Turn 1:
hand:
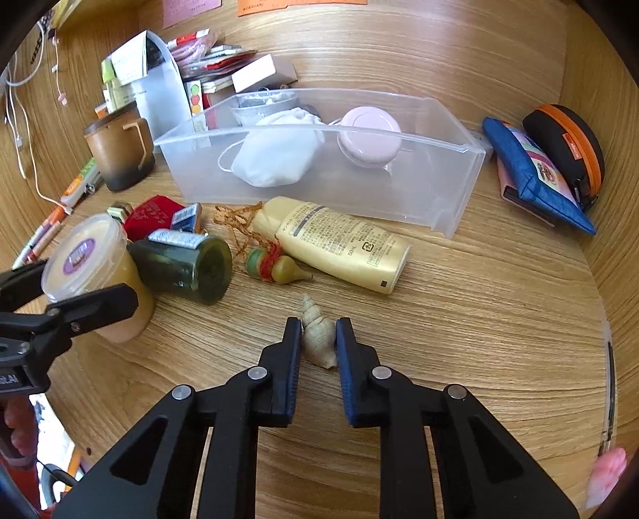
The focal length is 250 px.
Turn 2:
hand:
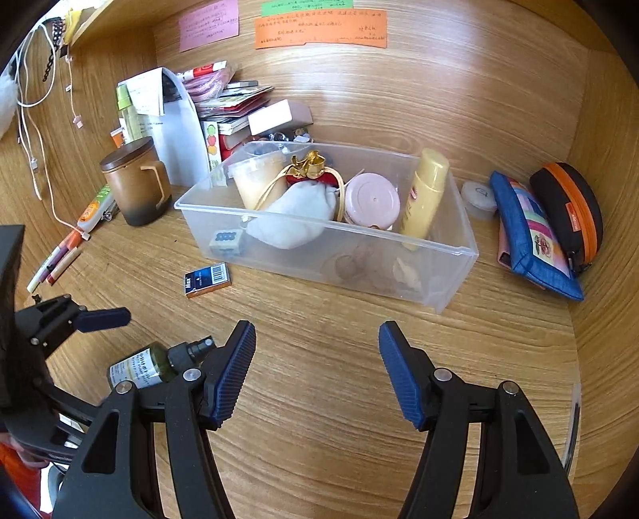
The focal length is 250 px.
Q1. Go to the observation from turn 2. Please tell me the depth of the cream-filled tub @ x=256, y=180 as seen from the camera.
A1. 0.238 metres.

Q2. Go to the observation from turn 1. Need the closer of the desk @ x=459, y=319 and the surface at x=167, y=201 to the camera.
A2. The desk @ x=459, y=319, I think.

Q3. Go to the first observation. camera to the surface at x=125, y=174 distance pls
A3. About 0.243 metres from the camera.

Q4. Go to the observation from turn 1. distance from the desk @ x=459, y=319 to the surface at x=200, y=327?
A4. Looks like 0.156 metres.

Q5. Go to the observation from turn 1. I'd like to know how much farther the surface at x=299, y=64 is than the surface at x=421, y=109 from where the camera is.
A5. Around 0.066 metres deeper.

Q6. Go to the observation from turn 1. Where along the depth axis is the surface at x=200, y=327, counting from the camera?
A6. Estimated at 0.133 metres.

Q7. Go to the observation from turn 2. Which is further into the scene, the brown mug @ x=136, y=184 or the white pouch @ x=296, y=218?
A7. The brown mug, it's more distant.

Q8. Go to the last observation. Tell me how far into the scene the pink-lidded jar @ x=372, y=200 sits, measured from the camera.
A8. Approximately 0.234 metres.

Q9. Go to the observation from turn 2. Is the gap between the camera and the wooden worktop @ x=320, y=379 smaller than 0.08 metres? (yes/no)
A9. No

